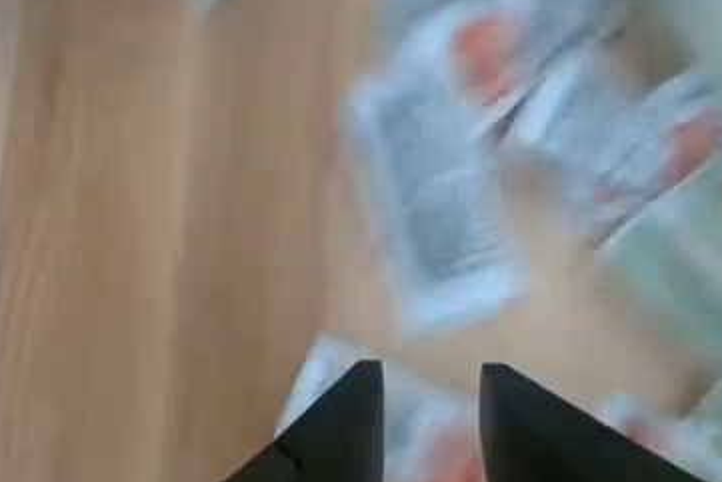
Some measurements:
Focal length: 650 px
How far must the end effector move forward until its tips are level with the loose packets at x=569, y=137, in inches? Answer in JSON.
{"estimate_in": 2.8}
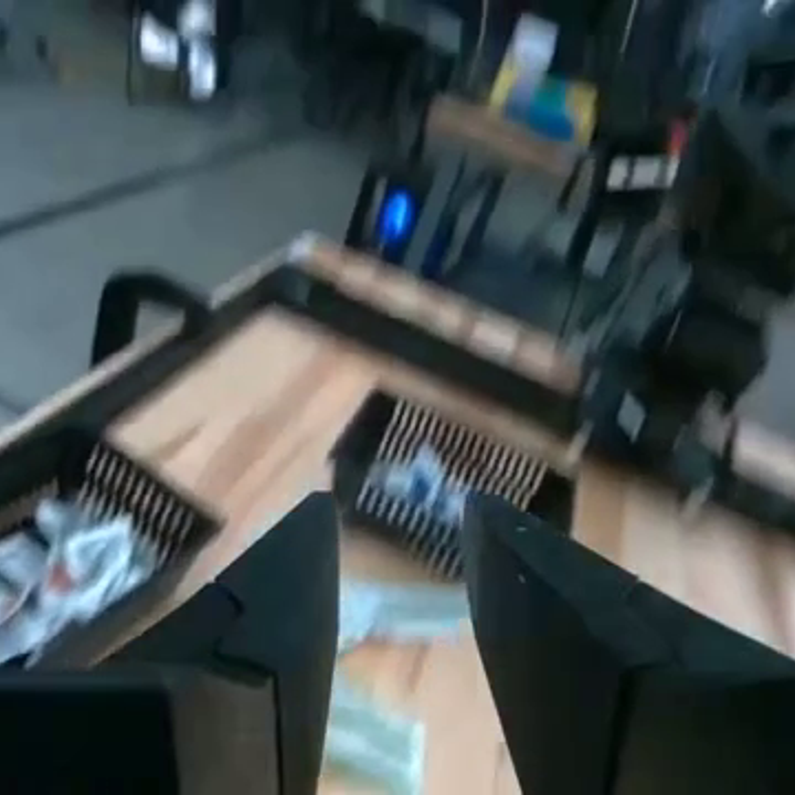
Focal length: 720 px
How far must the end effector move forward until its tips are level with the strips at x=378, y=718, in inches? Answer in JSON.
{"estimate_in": 7.2}
